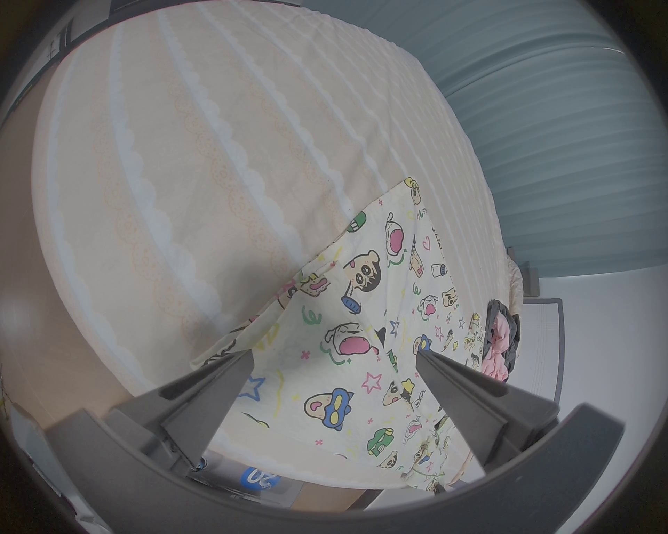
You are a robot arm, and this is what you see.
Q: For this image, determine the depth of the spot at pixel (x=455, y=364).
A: 2.5 inches
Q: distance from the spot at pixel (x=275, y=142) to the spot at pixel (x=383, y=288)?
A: 7.2 inches
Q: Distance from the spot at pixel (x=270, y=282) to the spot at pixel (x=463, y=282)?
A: 16.6 inches
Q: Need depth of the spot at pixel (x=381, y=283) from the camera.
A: 7.4 inches
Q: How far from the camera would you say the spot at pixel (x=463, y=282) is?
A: 14.3 inches
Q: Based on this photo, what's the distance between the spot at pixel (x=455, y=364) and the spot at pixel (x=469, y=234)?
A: 20.1 inches
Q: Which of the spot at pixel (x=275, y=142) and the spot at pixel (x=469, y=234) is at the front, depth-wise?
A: the spot at pixel (x=275, y=142)
